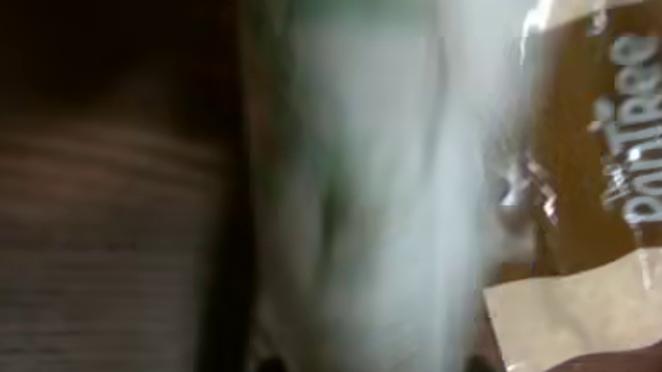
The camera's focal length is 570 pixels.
The distance from the camera to the spot at [331, 2] comes out to 11.7 cm.
The estimated depth of the spot at [274, 37] from the camera is 12.3 cm.
The camera sees the spot at [287, 237] at a depth of 13.7 cm.
